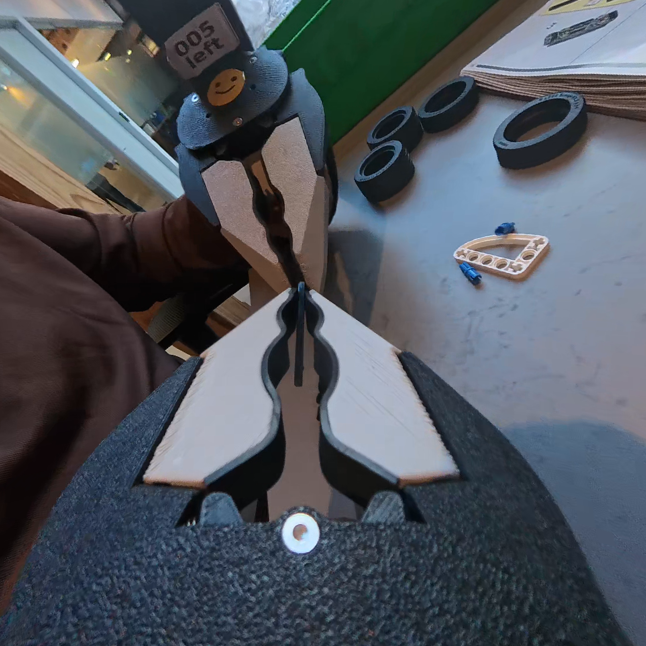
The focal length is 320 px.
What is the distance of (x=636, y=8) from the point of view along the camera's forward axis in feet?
0.614

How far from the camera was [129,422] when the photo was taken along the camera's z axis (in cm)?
7.2

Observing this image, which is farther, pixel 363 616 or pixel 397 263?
pixel 397 263

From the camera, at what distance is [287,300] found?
12.4cm

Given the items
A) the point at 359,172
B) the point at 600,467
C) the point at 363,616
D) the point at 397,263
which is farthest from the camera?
the point at 359,172

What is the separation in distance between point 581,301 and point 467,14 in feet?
1.109

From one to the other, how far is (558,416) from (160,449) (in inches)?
5.33

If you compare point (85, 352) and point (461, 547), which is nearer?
point (461, 547)

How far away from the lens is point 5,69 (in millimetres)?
3074

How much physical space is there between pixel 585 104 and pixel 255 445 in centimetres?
23.4

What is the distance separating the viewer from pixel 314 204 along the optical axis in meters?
0.158

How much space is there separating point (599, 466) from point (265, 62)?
9.55 inches

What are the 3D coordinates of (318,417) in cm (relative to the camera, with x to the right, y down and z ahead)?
(-0.4, 5.6, 19.0)

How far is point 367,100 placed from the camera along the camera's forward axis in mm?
355

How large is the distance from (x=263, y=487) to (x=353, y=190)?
283 millimetres

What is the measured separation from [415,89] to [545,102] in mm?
174

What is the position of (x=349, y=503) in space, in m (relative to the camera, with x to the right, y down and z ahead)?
(0.012, 0.085, 0.153)

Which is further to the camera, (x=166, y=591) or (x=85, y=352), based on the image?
(x=85, y=352)

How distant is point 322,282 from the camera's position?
15.8cm

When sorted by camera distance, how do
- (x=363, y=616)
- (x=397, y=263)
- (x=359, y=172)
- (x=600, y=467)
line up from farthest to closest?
1. (x=359, y=172)
2. (x=397, y=263)
3. (x=600, y=467)
4. (x=363, y=616)

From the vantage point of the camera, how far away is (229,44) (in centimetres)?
18.1

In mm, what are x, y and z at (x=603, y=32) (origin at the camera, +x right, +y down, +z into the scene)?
(154, -162, 193)

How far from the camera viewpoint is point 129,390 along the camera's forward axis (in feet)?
0.920
